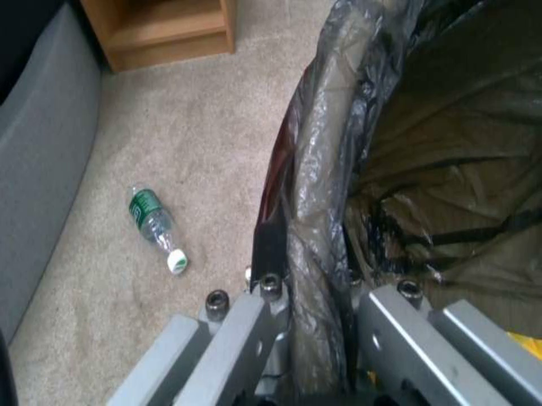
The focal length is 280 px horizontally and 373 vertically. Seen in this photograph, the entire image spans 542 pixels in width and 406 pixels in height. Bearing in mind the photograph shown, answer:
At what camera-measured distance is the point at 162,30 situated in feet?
2.89

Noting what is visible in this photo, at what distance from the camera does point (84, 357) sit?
494mm

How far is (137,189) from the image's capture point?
0.67 metres

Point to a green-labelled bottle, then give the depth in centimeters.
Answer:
(154, 221), 55.1 centimeters

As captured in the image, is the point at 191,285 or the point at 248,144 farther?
the point at 248,144

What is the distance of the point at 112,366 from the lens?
48.3 cm

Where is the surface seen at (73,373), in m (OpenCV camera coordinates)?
(-0.349, 0.224, 0.483)

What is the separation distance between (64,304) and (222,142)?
42.3 centimetres

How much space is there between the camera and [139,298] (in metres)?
0.54

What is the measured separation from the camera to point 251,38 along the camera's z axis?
929 mm

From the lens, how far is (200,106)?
30.92 inches

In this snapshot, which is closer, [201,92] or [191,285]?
[191,285]

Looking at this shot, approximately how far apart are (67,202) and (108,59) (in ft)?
1.44

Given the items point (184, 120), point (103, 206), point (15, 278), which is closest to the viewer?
point (15, 278)

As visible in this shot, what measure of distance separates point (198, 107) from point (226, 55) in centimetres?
20.4

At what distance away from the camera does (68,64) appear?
2.261 feet

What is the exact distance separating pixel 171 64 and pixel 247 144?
42.4 cm

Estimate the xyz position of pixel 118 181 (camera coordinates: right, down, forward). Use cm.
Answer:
(-38.0, -4.3, 68.8)
